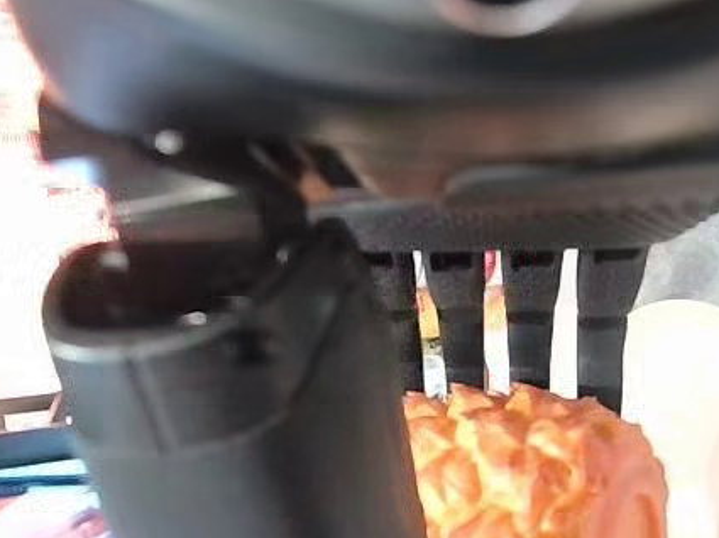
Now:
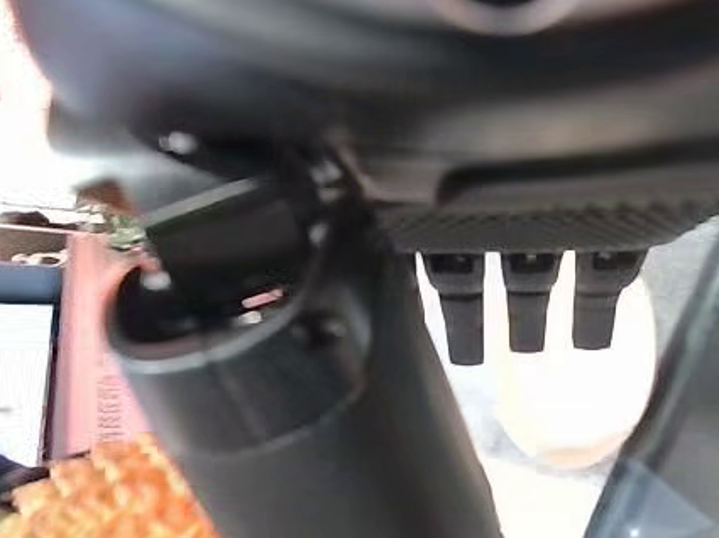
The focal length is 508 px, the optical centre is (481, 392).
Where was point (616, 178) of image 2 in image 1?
on the gripper
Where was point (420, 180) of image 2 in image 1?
on the gripper
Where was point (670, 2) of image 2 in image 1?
on the gripper
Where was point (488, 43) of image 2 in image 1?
on the gripper
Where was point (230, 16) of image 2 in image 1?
on the gripper
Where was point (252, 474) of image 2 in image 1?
on the gripper
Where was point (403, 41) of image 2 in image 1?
on the gripper
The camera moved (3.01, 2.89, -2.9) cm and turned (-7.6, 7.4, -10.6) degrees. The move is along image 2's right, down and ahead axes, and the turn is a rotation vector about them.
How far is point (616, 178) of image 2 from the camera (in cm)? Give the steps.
In image 1: it moves with the camera, so can't triangulate
Depth ≈ 5.7 cm
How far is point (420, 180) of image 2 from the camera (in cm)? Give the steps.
In image 1: it moves with the camera, so can't triangulate
Depth ≈ 5.8 cm
